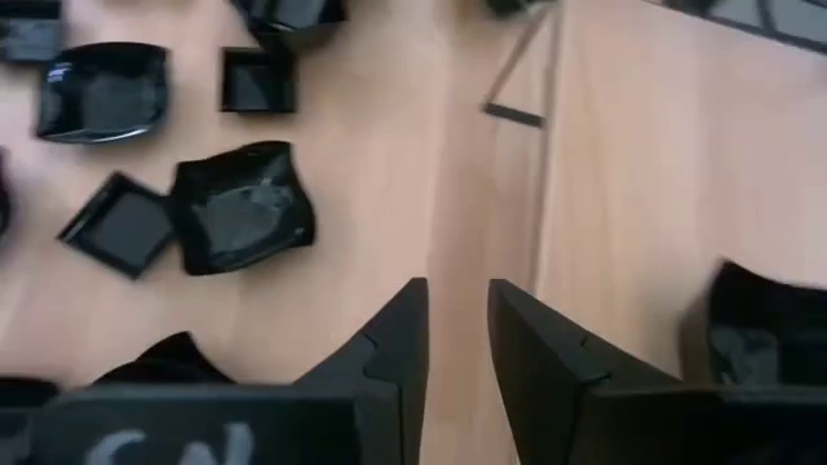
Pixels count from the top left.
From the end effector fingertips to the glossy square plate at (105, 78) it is 365 millimeters.
